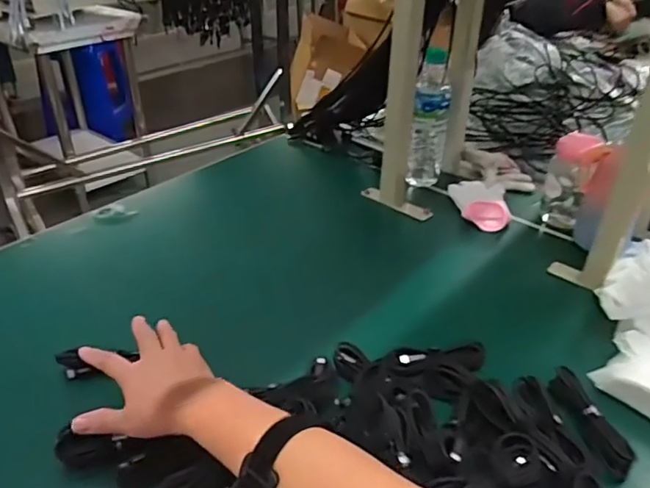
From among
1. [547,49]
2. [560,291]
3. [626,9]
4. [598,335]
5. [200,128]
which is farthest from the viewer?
[200,128]

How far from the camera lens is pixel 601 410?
1.765 ft

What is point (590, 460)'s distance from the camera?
492mm

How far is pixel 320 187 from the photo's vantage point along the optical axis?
40.58 inches

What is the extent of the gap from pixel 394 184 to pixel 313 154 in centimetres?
25.7

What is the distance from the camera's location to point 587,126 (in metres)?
1.157

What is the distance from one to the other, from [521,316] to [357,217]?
0.363m

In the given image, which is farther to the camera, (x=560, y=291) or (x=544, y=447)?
(x=560, y=291)

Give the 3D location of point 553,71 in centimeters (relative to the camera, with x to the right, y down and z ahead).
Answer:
(54.7, -41.2, 132.4)

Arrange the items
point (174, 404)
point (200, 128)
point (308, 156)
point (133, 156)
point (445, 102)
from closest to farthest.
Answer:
point (174, 404), point (445, 102), point (308, 156), point (133, 156), point (200, 128)

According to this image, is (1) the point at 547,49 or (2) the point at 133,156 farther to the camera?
(2) the point at 133,156

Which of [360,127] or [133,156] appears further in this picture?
[133,156]

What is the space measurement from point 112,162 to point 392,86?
5.845 feet

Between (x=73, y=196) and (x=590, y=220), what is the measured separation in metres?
2.059

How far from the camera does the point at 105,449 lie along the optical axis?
0.510m

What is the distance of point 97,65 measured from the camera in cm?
261.0

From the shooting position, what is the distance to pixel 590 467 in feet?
1.595

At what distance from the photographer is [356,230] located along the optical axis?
3.087ft

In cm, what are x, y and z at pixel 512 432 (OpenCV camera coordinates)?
(16.9, 17.0, 50.0)

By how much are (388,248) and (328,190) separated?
19.7 cm

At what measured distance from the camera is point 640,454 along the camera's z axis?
1.709ft

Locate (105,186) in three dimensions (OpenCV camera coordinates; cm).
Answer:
(-92.2, -24.2, 232.5)

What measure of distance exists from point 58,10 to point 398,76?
5.160ft
